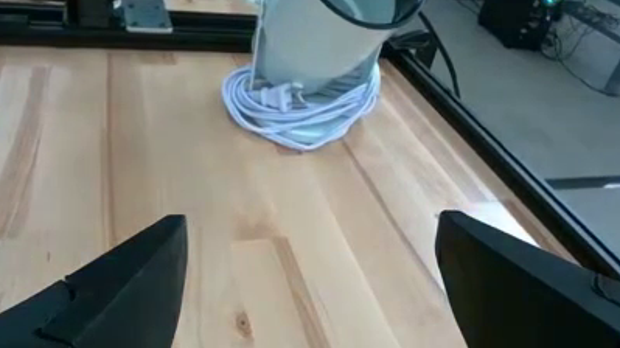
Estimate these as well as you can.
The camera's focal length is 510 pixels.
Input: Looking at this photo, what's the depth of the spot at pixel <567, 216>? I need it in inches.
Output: I'd estimate 17.1 in.
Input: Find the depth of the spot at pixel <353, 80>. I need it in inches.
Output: Roughly 18.6 in.
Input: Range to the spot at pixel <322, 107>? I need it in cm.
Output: Roughly 46.3 cm.
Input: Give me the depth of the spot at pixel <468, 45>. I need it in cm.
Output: The camera is 324.4 cm from the spot at pixel <468, 45>.
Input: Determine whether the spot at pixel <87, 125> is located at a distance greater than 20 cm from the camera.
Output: yes
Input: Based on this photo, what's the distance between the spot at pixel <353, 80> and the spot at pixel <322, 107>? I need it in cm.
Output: Roughly 4.1 cm in a straight line.
